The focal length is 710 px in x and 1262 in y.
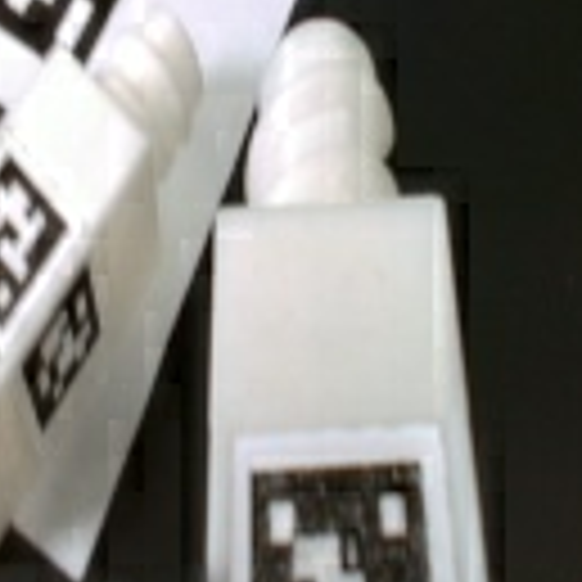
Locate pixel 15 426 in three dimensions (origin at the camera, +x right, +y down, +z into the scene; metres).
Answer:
(-0.062, 0.017, 0.162)

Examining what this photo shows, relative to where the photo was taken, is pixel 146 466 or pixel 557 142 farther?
pixel 557 142

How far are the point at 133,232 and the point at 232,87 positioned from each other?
5.3 centimetres

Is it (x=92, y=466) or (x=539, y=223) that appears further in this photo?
(x=539, y=223)

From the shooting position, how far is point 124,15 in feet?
0.735

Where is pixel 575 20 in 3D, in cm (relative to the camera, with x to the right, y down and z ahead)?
(9.4, -5.1, 23.6)

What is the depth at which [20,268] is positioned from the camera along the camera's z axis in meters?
0.160

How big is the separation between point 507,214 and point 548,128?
2.5 centimetres

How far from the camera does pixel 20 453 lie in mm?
167

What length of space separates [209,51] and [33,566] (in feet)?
0.330

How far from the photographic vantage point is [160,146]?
0.614 feet

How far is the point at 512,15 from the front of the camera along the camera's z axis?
235 millimetres

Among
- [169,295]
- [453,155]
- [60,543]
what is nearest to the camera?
[60,543]

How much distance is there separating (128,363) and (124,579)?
0.107 feet

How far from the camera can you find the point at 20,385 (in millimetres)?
159

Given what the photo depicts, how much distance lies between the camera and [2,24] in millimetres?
220

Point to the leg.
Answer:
(336, 336)

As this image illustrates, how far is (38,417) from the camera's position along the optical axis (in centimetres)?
16.9
